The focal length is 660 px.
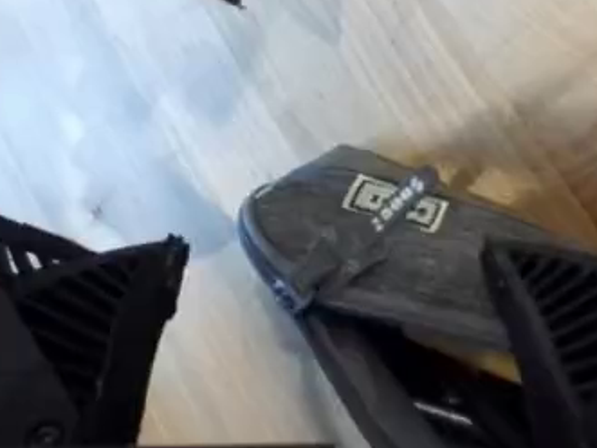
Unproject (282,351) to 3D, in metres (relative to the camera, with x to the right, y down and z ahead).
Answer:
(-0.008, 0.061, 0.321)

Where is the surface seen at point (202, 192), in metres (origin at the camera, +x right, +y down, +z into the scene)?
(-0.047, -0.016, 0.327)

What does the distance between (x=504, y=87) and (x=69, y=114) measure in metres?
0.22

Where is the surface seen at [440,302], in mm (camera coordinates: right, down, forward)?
(44, 24, 204)

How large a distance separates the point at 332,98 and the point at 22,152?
0.18 meters

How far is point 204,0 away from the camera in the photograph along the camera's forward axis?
1.038 ft

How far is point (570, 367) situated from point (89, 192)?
282mm

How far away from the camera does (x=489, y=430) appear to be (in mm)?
229

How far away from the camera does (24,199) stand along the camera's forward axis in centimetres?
36.7

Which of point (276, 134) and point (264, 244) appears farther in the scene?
point (276, 134)

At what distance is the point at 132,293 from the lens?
15.8cm

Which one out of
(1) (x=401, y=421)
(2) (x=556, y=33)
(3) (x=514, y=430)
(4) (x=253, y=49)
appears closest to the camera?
(1) (x=401, y=421)

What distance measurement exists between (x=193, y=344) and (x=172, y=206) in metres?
0.07

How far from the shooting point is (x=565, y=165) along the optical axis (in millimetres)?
267

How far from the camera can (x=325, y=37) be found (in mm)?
297

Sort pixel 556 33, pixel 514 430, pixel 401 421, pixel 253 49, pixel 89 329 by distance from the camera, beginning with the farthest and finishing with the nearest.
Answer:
pixel 253 49 > pixel 556 33 > pixel 514 430 > pixel 401 421 > pixel 89 329

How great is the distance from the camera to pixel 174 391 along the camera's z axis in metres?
0.34

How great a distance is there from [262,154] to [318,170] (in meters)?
0.05

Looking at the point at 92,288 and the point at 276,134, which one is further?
the point at 276,134

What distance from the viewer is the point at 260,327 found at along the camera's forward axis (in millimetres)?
324

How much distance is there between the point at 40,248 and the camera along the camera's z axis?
0.721ft

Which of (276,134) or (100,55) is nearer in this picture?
(276,134)

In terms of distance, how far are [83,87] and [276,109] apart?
10.9cm
